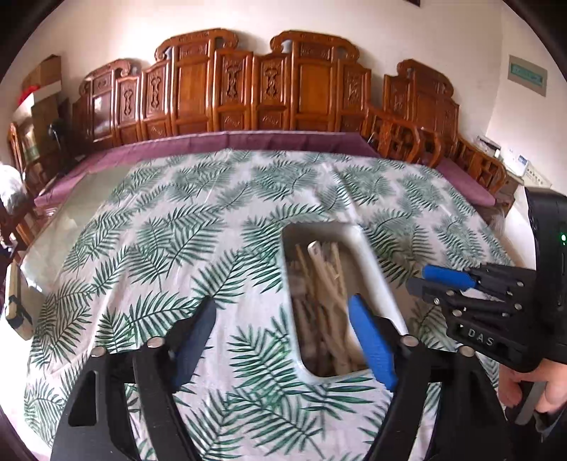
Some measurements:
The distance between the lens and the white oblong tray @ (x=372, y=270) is two hundred seventy-three millimetres.
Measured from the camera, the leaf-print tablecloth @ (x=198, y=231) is three hundred sixty-one millimetres away.
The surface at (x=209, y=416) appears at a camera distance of one hundred sixty-six millimetres.
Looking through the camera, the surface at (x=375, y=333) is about eighty-eight millimetres away.
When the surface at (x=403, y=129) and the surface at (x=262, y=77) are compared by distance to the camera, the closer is the surface at (x=403, y=129).
